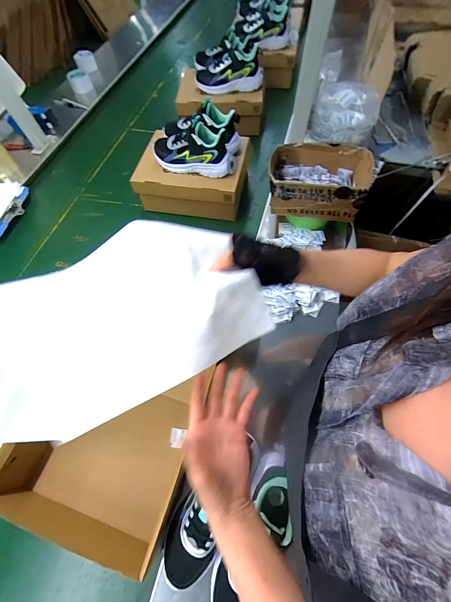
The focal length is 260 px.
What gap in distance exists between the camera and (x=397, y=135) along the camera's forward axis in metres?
0.90

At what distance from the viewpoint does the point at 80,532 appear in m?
0.42

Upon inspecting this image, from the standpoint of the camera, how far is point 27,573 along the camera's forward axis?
0.44 meters

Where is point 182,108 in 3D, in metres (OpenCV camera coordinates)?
(-0.158, -0.707, 0.943)

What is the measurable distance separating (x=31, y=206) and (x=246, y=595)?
1.18 m

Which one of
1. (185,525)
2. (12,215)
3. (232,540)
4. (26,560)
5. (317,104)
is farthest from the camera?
(12,215)

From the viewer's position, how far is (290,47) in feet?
3.66

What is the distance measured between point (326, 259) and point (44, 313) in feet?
1.57

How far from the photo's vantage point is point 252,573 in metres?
0.25

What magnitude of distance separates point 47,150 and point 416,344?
1.27 m

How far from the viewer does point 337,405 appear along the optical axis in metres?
0.25

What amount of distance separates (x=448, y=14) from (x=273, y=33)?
1.31 metres

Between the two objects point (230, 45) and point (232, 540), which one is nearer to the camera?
point (232, 540)

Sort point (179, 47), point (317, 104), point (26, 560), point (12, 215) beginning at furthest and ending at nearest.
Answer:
point (179, 47) → point (12, 215) → point (317, 104) → point (26, 560)

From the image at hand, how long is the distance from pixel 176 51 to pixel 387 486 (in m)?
2.17

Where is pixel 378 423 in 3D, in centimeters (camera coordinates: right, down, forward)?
(11.2, 9.0, 18.7)

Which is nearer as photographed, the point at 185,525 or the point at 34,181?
the point at 185,525

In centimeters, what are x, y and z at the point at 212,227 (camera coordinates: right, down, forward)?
(-4.3, -23.5, 82.6)

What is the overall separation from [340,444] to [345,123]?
27.96 inches

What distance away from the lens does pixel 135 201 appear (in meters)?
0.85

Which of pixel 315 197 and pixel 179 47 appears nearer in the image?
pixel 315 197

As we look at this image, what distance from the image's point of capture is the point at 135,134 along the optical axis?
1.07 metres

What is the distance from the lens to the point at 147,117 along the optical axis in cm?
113.7
